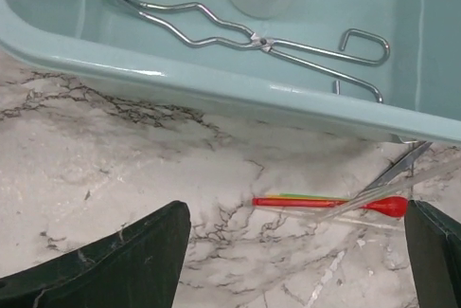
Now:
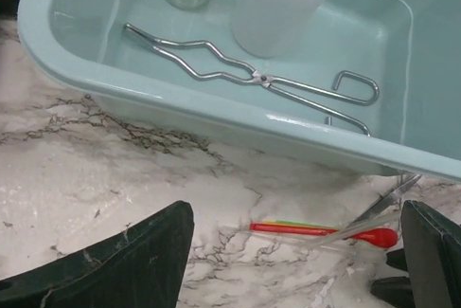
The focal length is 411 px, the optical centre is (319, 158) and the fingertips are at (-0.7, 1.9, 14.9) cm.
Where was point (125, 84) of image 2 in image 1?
[105, 61]
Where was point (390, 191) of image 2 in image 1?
[401, 157]
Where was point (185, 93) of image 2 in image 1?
[174, 66]
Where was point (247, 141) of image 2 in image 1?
[246, 112]
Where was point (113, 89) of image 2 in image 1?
[91, 67]
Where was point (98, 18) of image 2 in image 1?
out of view
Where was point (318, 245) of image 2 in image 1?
[327, 217]
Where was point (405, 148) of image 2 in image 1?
[421, 115]
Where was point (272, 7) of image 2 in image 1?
out of view
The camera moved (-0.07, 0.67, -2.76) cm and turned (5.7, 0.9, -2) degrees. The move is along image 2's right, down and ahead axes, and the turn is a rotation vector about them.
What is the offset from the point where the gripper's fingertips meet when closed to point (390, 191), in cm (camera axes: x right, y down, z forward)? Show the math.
Same point in image 1: (401, 157)
Lens distortion: small, but there's too little parallax to triangulate reliably
Estimated depth ≈ 40.7 cm
Right of the camera = (x - centre x) * depth / focal length = (390 - 319) * 40.7 / 411 = 7.0 cm
Down from the camera = (y - centre y) * depth / focal length = (191 - 158) * 40.7 / 411 = 3.3 cm
From the fingertips = (right, down, depth) - fingertips = (7.0, 3.3, 40.7) - (-0.7, 1.9, 14.9) = (7.7, 1.4, 25.8) cm
Between the fingers? no
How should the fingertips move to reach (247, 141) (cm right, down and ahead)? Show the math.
Same point in image 1: (246, 112)
Lens distortion: small
Corrected for the turn = (246, 112) rotated by (-5.7, -0.9, 2) degrees = (241, 150)
Disparity in y = 150 - 141 = 9 px, too small to triangulate
Estimated depth ≈ 32.8 cm
Right of the camera = (x - centre x) * depth / focal length = (247 - 319) * 32.8 / 411 = -5.7 cm
Down from the camera = (y - centre y) * depth / focal length = (141 - 158) * 32.8 / 411 = -1.4 cm
From the fingertips = (right, down, depth) - fingertips = (-5.7, -1.4, 32.8) - (-0.7, 1.9, 14.9) = (-5.0, -3.3, 17.9) cm
Between the fingers? no
